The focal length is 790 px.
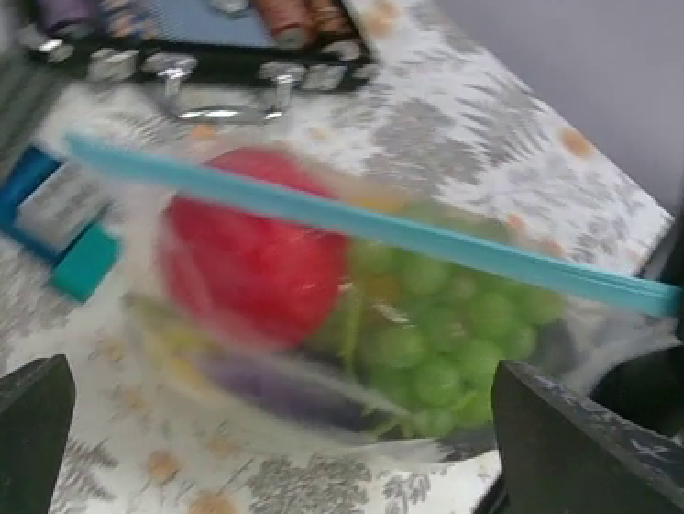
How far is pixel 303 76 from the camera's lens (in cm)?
64.9

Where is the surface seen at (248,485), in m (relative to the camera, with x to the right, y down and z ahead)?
(-0.055, 0.132, 0.449)

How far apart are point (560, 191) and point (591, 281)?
1.618ft

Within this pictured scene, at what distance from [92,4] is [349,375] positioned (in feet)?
1.249

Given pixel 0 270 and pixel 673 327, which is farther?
pixel 0 270

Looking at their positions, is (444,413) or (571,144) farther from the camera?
(571,144)

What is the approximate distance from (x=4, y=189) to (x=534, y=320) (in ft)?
1.053

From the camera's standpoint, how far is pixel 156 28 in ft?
1.978

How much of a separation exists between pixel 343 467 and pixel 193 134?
26.9 cm

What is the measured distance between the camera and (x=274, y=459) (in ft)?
1.529

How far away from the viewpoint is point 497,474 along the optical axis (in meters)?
0.534

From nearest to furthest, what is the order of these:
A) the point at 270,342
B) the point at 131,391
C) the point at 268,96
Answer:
the point at 270,342 → the point at 131,391 → the point at 268,96

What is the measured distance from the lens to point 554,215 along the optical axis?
0.740 m

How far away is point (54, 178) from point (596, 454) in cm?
41.7

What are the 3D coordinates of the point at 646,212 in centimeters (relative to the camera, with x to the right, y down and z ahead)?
(30.5, -4.4, 81.6)

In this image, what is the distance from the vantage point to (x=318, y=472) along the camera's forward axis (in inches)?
18.68

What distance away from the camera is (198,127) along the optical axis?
600 mm

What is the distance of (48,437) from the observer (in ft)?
0.439

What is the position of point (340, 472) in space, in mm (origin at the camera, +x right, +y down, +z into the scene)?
(-2, 132, 481)

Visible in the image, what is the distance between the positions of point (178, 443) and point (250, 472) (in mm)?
45

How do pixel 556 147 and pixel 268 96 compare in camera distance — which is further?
pixel 556 147

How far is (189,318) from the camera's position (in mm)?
324

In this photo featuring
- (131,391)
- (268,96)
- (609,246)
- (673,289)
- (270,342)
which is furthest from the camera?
(609,246)
